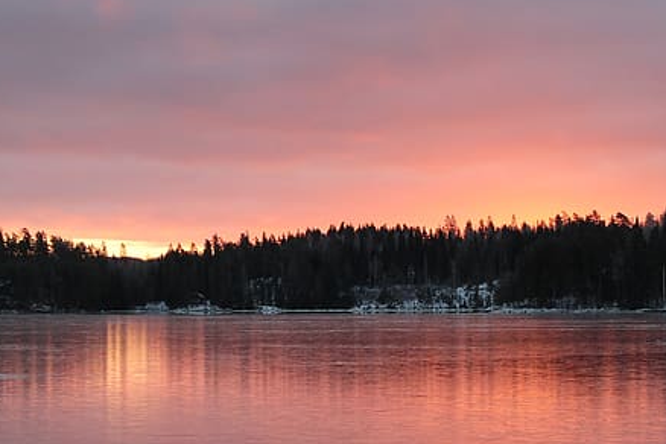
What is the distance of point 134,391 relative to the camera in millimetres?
33553

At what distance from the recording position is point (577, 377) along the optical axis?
122ft

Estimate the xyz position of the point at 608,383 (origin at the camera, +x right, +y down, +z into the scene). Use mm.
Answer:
(8522, 5015, 34527)

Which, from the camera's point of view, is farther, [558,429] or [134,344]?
[134,344]

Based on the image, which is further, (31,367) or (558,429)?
(31,367)

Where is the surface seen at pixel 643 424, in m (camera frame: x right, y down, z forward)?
(6.80, 4.45, 24.42)

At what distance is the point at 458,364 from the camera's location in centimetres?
4589

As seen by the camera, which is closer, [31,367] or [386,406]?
[386,406]

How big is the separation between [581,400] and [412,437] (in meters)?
8.48

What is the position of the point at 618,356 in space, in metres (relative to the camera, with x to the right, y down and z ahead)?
(12.43, 5.89, 48.81)

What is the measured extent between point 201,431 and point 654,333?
5774 centimetres

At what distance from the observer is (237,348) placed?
6045 centimetres

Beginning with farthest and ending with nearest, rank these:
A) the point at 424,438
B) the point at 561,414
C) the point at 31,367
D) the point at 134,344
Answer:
the point at 134,344 → the point at 31,367 → the point at 561,414 → the point at 424,438

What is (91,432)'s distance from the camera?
23.6 m

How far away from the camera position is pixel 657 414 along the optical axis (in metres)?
26.2

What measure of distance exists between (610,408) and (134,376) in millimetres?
18697

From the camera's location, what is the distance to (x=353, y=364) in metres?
45.8

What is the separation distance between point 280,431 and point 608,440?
22.3 ft

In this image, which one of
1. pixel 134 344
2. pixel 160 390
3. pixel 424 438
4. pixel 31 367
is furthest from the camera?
pixel 134 344

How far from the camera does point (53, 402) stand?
29.9 meters

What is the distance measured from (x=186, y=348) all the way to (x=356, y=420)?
122 ft

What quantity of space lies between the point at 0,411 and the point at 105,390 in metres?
6.78

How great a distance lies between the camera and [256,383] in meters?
35.8
